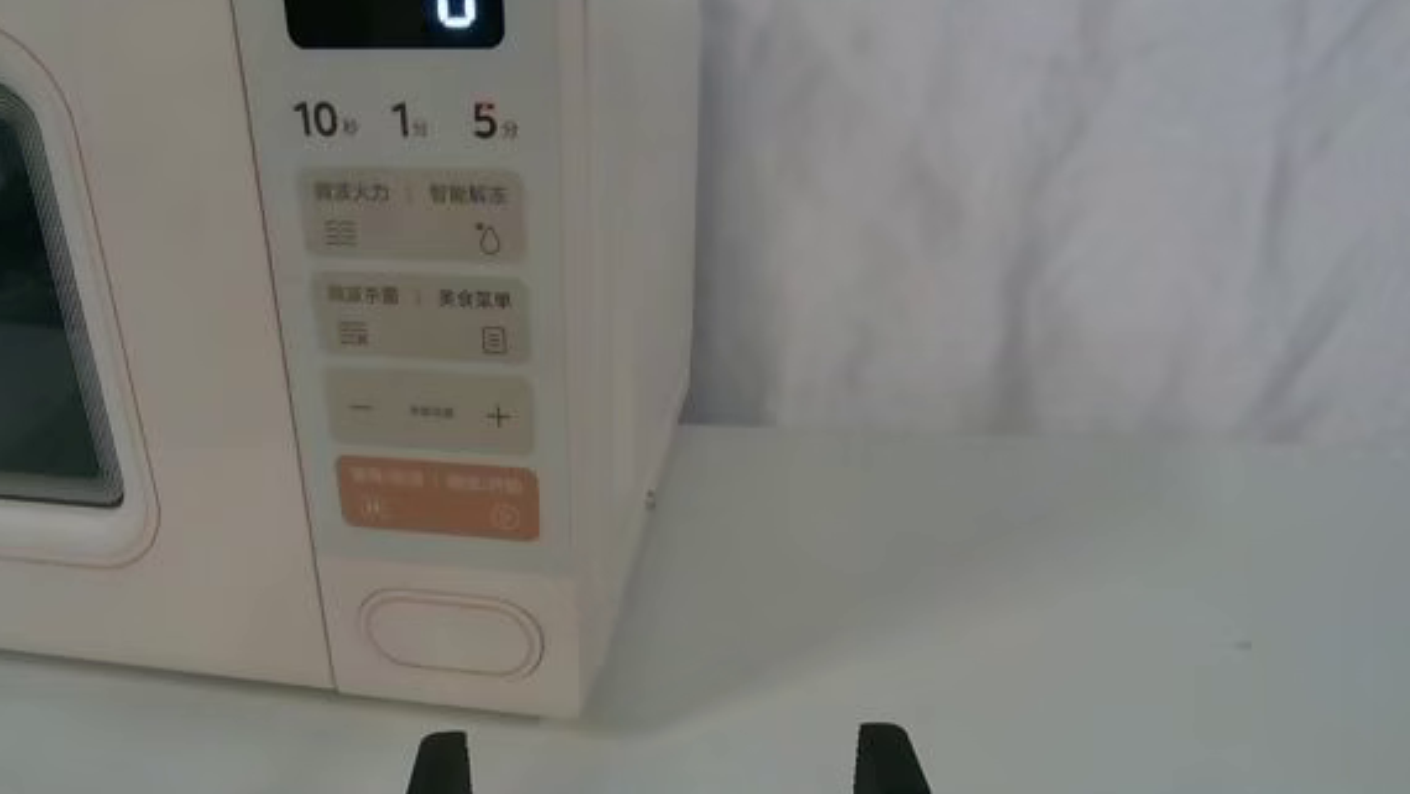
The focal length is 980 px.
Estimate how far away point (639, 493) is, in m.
0.382
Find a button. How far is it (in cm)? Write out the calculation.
Position in the image: (434, 631)
Edges: (363, 623), (542, 644)
Apparent size = √((542 - 363)² + (644 - 623)²) = 180 px
Real size ≈ 5.6 cm
Distance from the camera = focal length × real size / apparent size = 980 × 5.6 / 180 = 30.5 cm
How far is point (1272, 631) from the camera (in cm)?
36.5
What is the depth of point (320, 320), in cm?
25.9
